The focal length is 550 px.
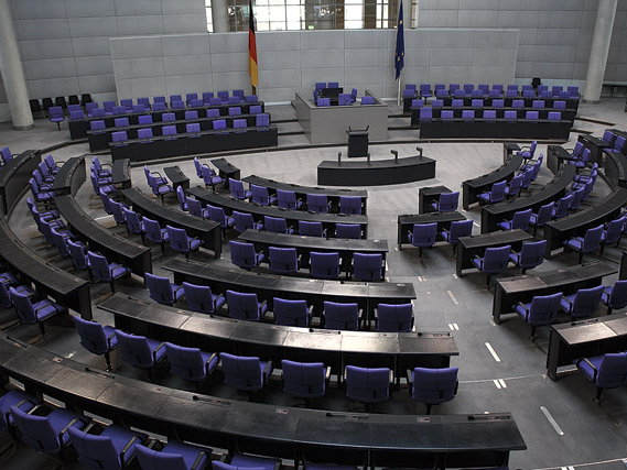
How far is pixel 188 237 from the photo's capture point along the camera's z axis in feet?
38.1

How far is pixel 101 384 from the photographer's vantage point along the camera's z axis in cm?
637

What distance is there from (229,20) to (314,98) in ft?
17.7

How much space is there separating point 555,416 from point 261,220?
24.2 ft

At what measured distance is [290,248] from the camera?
10.4 m

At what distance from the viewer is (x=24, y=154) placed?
51.4 ft

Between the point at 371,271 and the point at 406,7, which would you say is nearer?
the point at 371,271

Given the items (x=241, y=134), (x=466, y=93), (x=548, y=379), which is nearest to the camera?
(x=548, y=379)

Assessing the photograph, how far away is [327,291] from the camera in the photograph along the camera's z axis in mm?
8567

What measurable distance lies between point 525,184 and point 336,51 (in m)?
12.7

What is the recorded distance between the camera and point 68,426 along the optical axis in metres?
6.00

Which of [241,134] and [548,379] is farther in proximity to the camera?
[241,134]

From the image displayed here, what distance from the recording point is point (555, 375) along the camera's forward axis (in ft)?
24.9

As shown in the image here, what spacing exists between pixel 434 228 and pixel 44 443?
306 inches

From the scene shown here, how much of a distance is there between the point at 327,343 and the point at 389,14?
21.9 m

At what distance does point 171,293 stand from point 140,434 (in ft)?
10.5

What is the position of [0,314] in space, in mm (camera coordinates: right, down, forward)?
(-5362, 1361, 9580)

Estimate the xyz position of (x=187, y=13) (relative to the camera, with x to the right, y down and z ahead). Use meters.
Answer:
(-5.40, -9.53, 23.87)

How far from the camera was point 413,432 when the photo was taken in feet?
18.2

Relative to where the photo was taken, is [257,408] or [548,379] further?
[548,379]

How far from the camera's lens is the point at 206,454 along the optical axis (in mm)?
5789

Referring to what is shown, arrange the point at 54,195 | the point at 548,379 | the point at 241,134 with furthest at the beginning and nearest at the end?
1. the point at 241,134
2. the point at 54,195
3. the point at 548,379

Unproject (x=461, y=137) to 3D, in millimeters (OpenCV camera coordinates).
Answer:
(5468, -3629, 20285)
